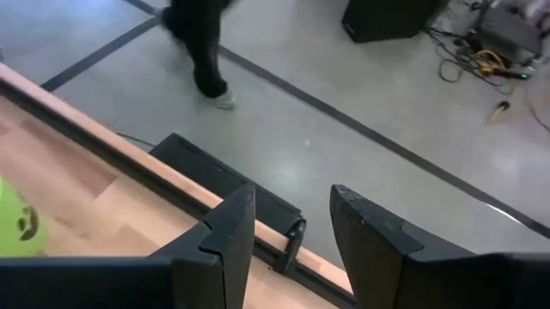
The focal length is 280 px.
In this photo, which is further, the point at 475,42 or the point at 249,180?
the point at 475,42

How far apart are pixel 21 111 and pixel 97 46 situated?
4.630 feet

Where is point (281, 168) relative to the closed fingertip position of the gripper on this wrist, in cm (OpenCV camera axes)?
(2.9, 6.1, 128.2)

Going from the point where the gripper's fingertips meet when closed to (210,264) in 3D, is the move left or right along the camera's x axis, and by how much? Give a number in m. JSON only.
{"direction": "left", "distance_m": 0.022}

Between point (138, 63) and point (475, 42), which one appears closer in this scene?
point (138, 63)

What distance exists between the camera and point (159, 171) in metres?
0.397

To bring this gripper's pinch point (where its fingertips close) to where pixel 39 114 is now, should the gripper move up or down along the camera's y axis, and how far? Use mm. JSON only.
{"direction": "up", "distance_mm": 75}

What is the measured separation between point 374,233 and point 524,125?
98.29 inches

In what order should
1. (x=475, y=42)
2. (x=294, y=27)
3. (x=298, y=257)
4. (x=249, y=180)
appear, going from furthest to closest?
(x=475, y=42)
(x=294, y=27)
(x=249, y=180)
(x=298, y=257)

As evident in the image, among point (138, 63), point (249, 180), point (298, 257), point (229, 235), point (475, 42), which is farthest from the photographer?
point (475, 42)

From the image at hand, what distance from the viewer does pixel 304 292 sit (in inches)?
14.12

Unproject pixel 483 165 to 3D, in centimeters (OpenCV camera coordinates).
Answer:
(126.0, 7.6, 165.6)

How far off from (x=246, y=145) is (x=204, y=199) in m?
1.045

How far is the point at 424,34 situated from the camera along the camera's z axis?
223.3 cm

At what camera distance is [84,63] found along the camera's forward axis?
1.508 metres

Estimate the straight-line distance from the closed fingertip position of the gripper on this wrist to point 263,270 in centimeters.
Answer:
29.0

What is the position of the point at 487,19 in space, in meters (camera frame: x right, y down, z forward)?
(1.708, -1.063, 2.199)

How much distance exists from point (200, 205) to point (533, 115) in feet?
8.285

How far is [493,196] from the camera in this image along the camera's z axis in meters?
1.548

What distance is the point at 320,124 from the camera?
1.586 meters

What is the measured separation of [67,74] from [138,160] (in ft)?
4.735

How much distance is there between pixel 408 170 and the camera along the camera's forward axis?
1535 mm

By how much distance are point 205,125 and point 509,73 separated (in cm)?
232.4

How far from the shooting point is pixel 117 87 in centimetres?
146.2

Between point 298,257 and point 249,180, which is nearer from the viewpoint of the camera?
point 298,257

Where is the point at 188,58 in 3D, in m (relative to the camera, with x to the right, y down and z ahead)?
(-0.506, -0.561, 1.661)

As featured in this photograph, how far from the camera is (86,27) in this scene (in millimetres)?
1631
